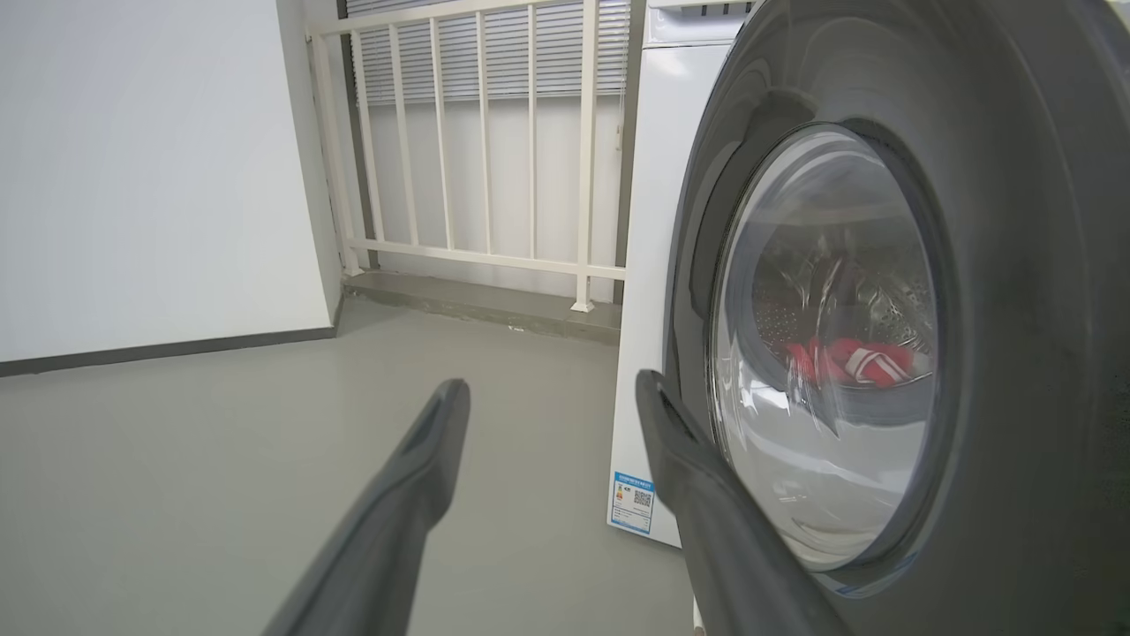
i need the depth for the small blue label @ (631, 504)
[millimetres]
641 mm
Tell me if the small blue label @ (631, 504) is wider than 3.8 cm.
yes
